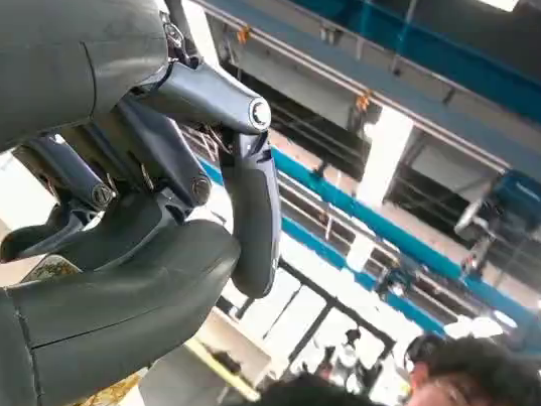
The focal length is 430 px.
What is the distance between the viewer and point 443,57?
2.098 m

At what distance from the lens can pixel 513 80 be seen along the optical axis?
6.674ft

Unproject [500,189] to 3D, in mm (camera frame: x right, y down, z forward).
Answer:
(1045, -59, 2049)

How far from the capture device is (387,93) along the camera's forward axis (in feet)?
8.060

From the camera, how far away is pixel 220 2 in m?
2.762

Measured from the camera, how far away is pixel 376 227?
414.1 cm

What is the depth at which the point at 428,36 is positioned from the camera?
2.155m

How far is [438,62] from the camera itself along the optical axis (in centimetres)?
209.1

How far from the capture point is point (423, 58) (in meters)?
2.106

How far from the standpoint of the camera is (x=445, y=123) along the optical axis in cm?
236.7
